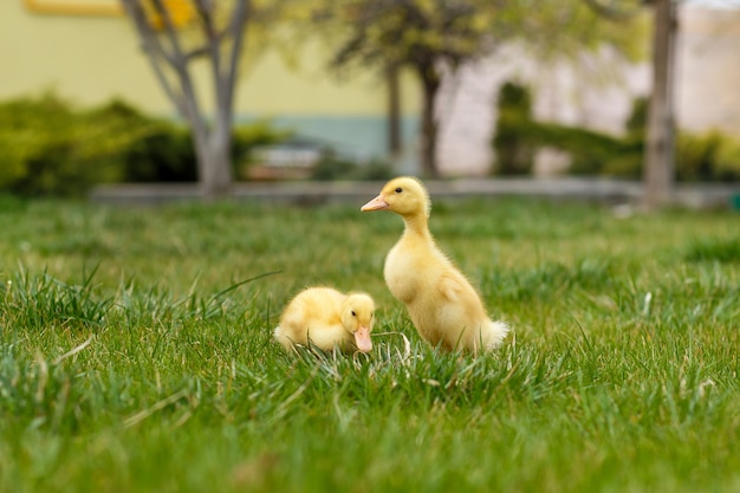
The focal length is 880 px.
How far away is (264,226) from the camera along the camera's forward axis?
7.73 m

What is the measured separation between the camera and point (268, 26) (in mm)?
13703

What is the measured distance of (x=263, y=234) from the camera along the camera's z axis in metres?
6.97

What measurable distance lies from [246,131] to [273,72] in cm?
199

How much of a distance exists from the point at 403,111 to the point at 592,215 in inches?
343

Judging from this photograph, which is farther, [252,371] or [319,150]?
[319,150]

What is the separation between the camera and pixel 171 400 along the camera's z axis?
7.02ft

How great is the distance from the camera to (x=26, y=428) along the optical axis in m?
1.98

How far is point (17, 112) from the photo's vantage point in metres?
12.1

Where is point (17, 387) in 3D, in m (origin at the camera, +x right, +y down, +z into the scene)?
(-0.86, 0.34, 2.15)

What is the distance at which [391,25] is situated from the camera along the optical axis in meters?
14.0

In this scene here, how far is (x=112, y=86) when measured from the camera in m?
16.0

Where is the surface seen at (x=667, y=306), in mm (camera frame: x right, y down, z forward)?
(1268, 257, 3760)

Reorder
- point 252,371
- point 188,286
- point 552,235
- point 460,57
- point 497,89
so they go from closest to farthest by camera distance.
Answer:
point 252,371
point 188,286
point 552,235
point 460,57
point 497,89

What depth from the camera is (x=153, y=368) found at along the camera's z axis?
8.57 ft

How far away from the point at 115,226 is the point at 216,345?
5.01 metres

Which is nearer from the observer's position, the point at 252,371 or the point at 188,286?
the point at 252,371

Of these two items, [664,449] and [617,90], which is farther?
[617,90]

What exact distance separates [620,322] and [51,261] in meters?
3.46

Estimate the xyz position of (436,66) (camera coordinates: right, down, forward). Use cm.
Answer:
(121, -324, 1591)

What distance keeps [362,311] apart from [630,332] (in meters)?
1.32

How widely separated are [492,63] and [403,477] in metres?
15.7

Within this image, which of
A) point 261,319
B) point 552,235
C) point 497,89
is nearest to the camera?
point 261,319
